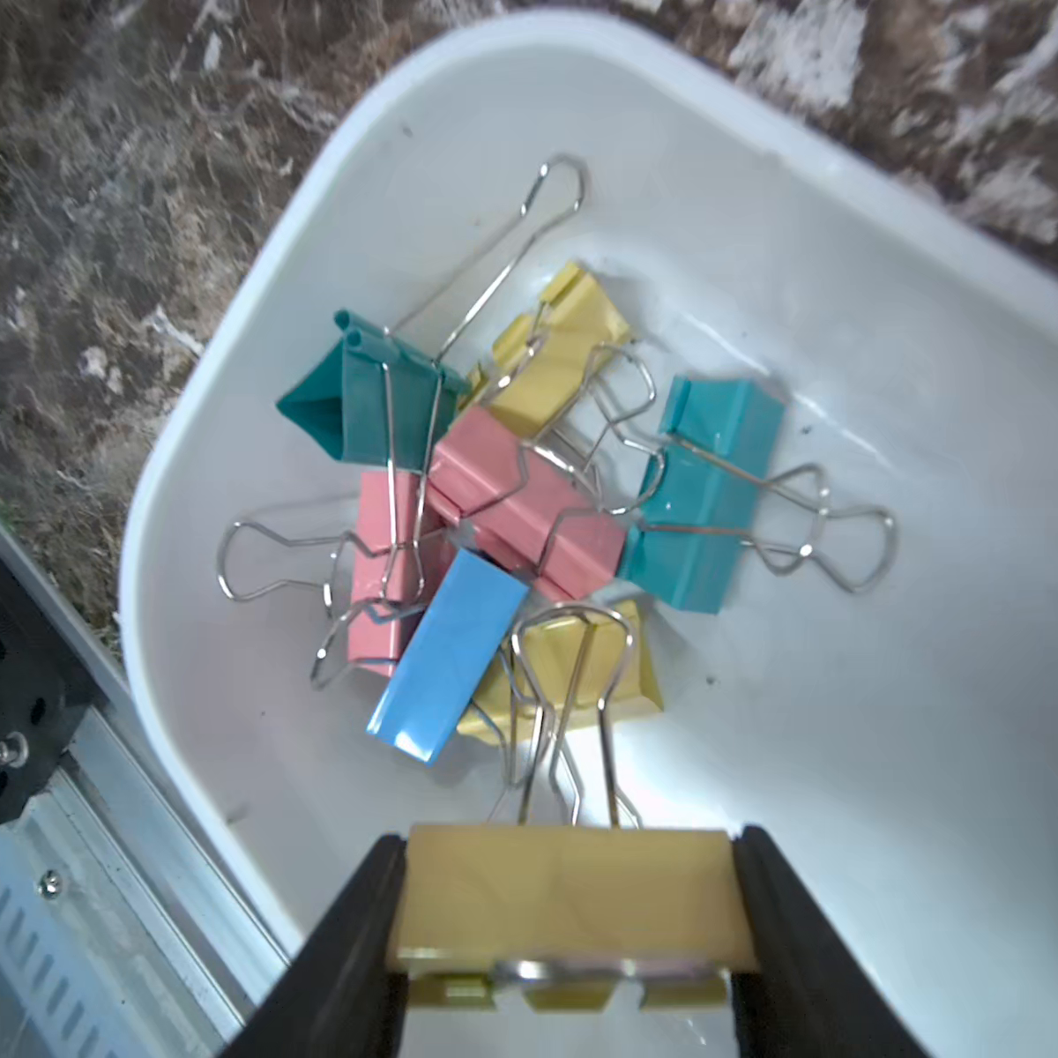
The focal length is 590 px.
- how wide the pink clip at pixel [473, 465] is? Give it in millimeters.
- about 27 mm
- Guess the length of the pink clip at pixel [473, 465]. Give it in millimeters.
- about 51 mm
- How much jaw opening does the blue binder clip at pixel [473, 607] require? Give it in millimeters.
- about 19 mm
- Judging from the image, how far is the blue binder clip at pixel [473, 607] from the pink clip at pixel [473, 465]? Give it in millimeters.
- about 34 mm
- how long is the blue binder clip at pixel [473, 607] actually, not in the image
Give it in millimeters.
- about 49 mm
- Camera-to-pink clip at pixel [473, 465] range? Give it in millimeters.
- about 137 mm
